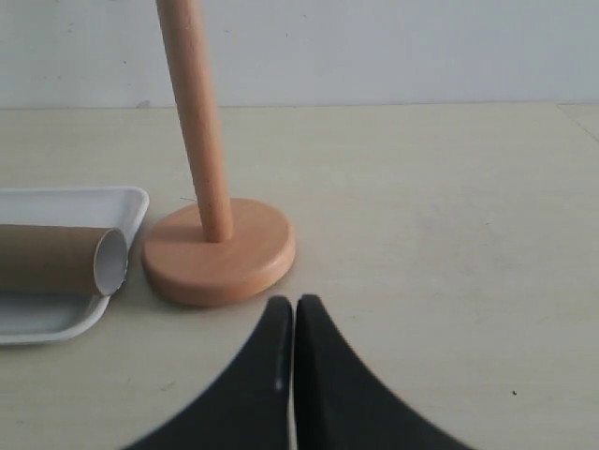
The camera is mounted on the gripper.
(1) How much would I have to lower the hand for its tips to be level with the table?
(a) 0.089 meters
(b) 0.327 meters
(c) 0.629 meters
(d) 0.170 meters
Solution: (d)
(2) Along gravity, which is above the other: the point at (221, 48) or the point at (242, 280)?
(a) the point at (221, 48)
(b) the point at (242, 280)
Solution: (a)
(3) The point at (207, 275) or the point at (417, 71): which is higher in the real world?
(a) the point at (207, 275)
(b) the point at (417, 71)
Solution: (b)
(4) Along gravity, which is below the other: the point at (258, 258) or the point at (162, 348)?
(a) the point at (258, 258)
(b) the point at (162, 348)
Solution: (b)
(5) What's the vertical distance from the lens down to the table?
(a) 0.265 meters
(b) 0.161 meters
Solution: (a)
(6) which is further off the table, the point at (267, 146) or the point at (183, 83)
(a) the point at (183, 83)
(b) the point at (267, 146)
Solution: (a)
